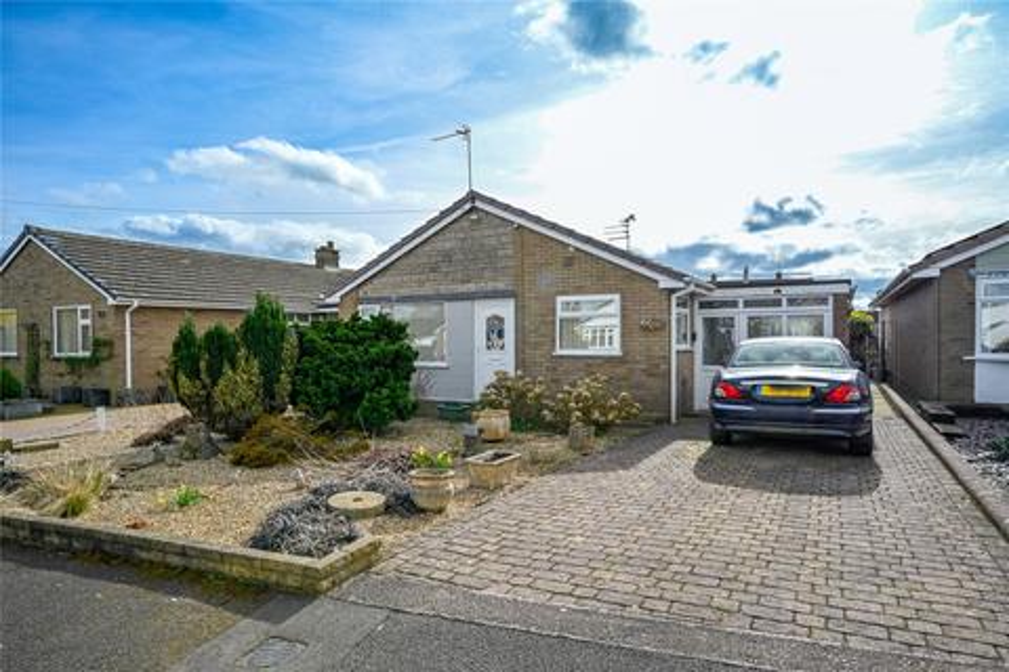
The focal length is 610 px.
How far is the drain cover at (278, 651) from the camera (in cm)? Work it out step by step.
Edges: (246, 666), (298, 640)
Actual size ≈ 32.0 cm
Apparent size = √((298 − 246)² + (666 − 640)²) = 58 px
Distance = focal length × actual size ÷ apparent size = 610 × 32.0 ÷ 58 = 336.6 cm
